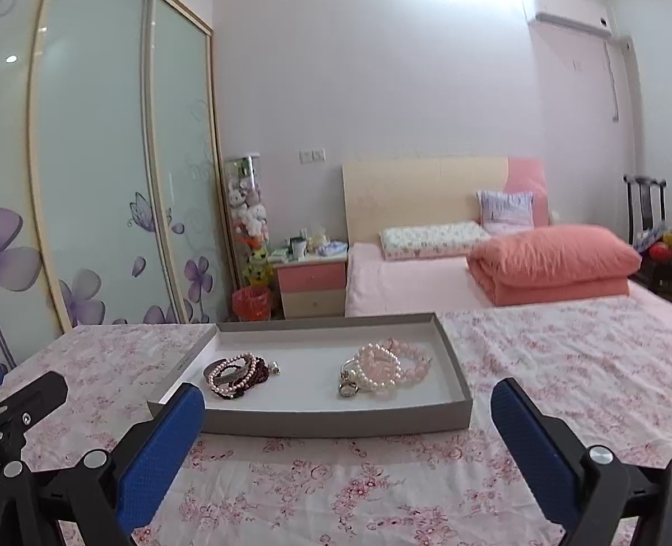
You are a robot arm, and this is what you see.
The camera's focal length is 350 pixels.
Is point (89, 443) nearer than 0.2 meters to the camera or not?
No
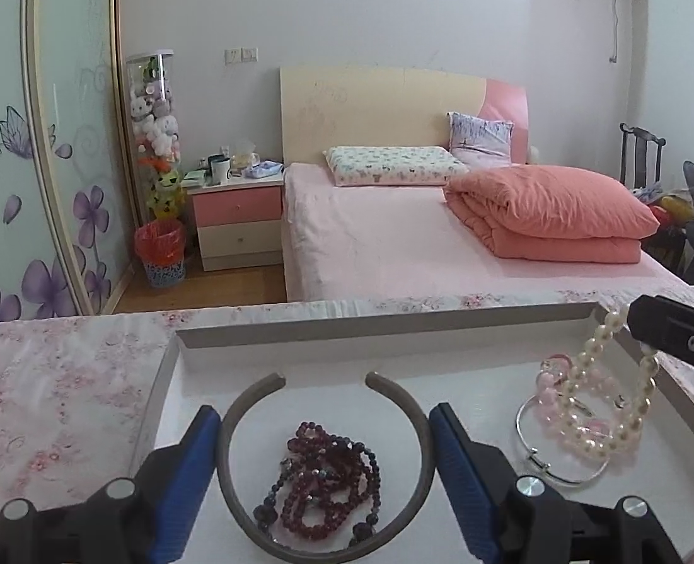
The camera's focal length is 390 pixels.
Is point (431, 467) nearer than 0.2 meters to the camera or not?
Yes
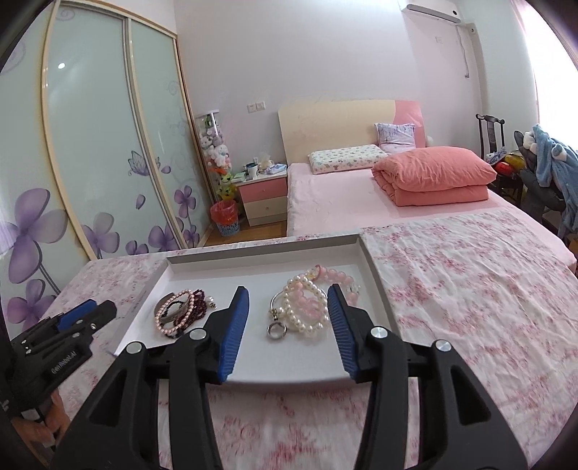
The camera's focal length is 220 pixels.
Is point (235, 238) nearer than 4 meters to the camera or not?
Yes
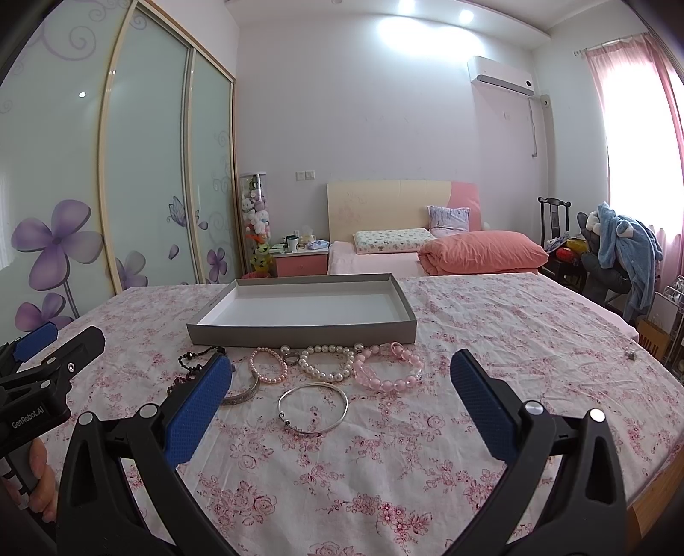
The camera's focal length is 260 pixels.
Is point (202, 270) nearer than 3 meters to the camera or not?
Yes
